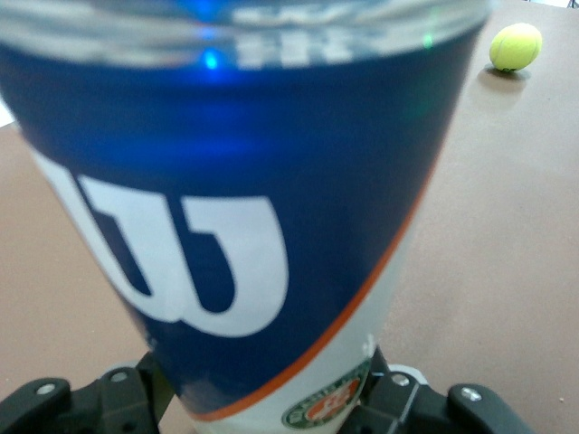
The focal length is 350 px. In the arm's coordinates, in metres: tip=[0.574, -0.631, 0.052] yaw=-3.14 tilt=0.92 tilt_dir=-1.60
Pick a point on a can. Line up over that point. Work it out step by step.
Can: pixel (244, 226)
Spot straight below the gripper: (270, 353)
Gap right in the image ≈ -0.001 m
Gap up in the image ≈ -0.037 m, after correcting for the viewing angle (in raw pixels, the point is above the landing spot)
Image right, in the arm's axes = (cos(yaw), sin(yaw)) = (cos(-3.14), sin(-3.14)) = (-1.000, -0.002)
Image up, in the arm's axes = (-sin(yaw), cos(yaw)) = (0.002, -1.000)
Move = gap right × image right + gap up × image up = -0.001 × (-1.000, -0.002) + (-0.037) × (0.002, -1.000) = (0.001, 0.037) m
New position = tip + move = (0.574, -0.631) + (0.001, 0.037) = (0.575, -0.594) m
Length of the move = √(0.001² + 0.037²) = 0.037 m
Lined up to begin with (within 0.02 m)? 0.037 ≥ 0.02, so no
